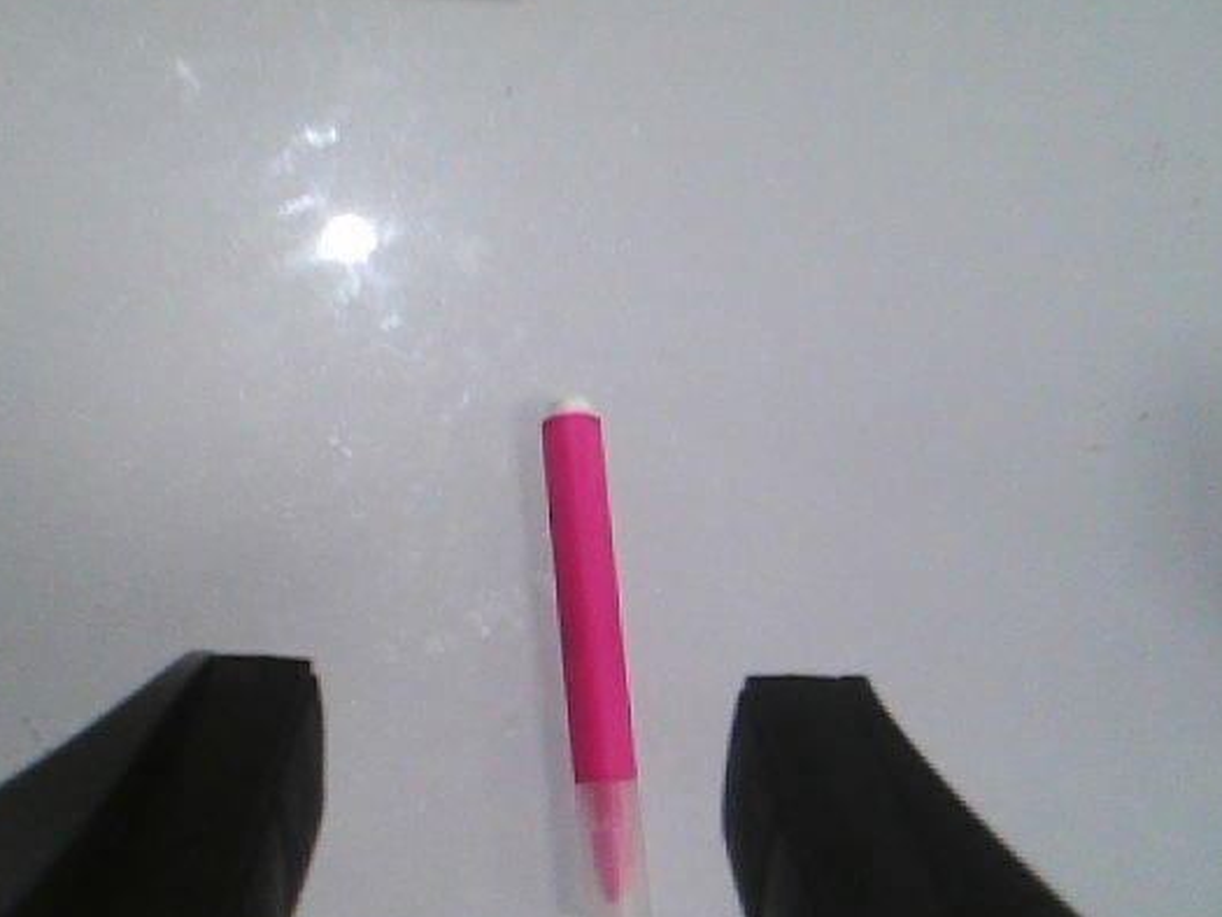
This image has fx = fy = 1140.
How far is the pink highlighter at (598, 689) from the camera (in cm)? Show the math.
True span ≈ 1.5 cm
Edges: (565, 693), (628, 687)
Span in the image = √((628 − 565)² + (693 − 687)²) = 63 px
Depth = focal length × true span ÷ span in the image = 1140 × 1.5 ÷ 63 = 27.1 cm
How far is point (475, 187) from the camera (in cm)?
32.2
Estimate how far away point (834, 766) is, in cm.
9.5
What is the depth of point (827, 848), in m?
0.09
